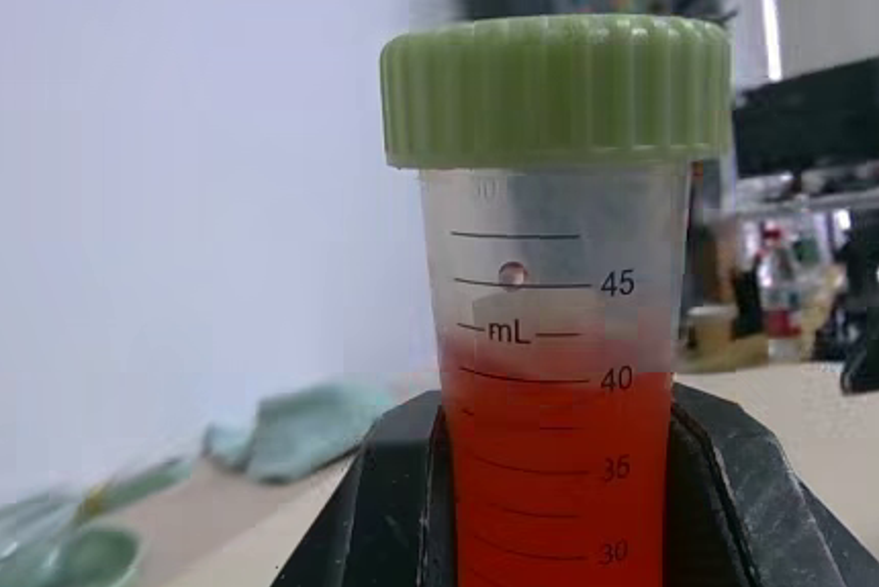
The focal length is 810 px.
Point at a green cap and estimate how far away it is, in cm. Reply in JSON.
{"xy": [540, 88], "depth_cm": 6.5}
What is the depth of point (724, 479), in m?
0.07
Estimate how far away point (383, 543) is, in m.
0.07
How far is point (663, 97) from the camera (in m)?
0.07
